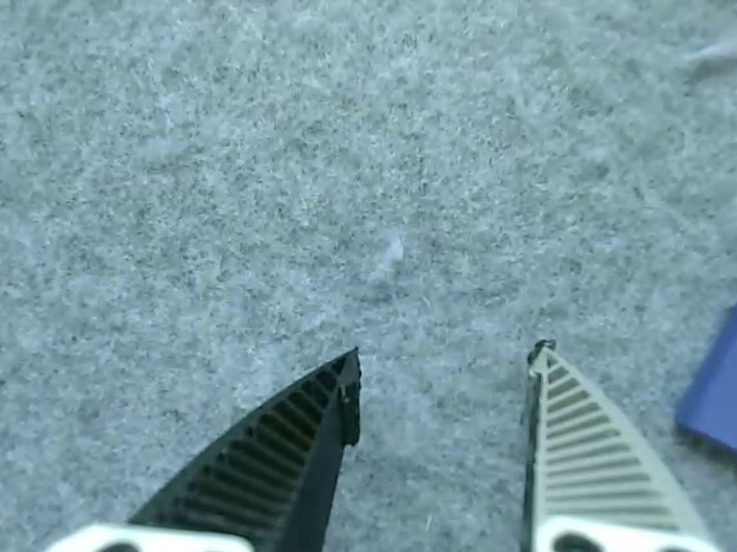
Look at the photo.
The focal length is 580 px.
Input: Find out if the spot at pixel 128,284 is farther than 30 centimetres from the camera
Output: no
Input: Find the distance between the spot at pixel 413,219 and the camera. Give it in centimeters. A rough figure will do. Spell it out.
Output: fourteen centimetres
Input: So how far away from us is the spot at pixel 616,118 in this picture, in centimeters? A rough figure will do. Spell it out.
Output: thirteen centimetres
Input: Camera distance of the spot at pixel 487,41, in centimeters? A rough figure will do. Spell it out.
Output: thirteen centimetres
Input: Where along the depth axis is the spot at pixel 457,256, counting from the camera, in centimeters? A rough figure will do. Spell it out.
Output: fourteen centimetres
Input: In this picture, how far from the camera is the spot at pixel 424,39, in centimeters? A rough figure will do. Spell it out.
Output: thirteen centimetres
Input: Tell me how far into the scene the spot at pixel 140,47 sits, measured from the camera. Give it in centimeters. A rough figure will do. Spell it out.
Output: fifteen centimetres
